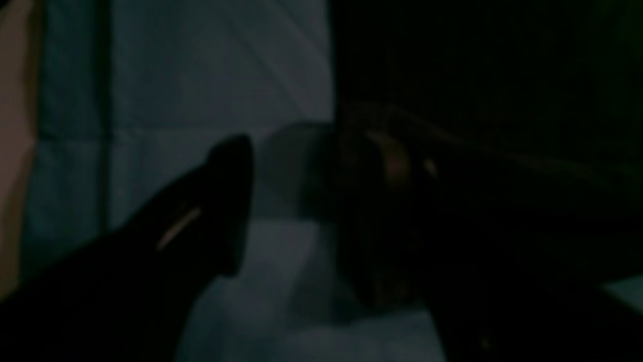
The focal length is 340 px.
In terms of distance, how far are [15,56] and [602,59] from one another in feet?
1.082

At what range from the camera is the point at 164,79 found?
16.7 cm

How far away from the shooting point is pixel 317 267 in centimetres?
17.2

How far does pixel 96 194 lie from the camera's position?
15.5 cm

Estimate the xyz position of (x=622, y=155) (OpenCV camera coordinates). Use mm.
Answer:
(184, -16, 204)

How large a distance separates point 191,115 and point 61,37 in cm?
7.2

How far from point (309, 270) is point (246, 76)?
105mm

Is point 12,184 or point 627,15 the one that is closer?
point 12,184

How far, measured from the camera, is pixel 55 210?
0.501ft

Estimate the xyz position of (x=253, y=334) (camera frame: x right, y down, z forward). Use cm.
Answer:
(-3.4, 7.6, 16.4)

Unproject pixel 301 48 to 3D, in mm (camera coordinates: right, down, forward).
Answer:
(-11, -71, 180)

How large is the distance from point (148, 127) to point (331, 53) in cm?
10.2

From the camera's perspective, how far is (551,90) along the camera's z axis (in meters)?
0.202

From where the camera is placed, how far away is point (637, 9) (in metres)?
0.219

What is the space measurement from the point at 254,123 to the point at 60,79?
3.72 inches

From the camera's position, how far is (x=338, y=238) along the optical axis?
17.5cm

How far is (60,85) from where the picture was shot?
159mm

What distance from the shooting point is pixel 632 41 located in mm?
216

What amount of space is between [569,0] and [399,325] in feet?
0.738

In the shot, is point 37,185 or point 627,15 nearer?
point 37,185

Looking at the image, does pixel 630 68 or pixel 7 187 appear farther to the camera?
pixel 630 68
